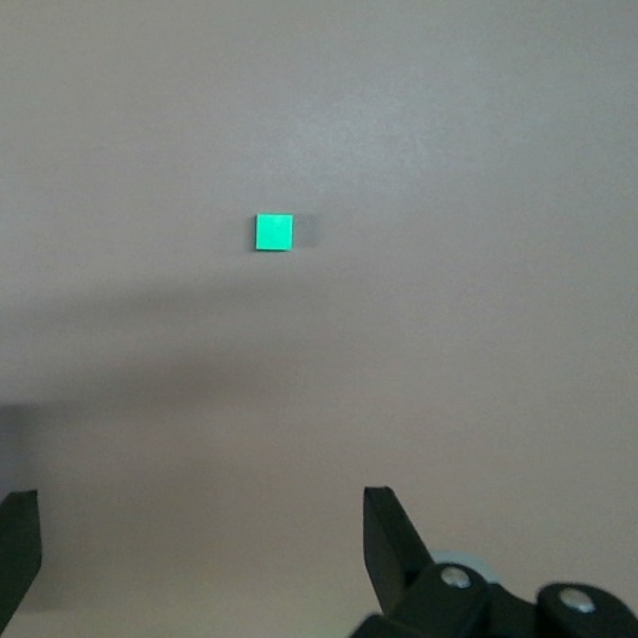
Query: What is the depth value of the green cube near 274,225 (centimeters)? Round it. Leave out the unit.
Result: 55
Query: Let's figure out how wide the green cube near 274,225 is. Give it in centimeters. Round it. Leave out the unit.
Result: 4
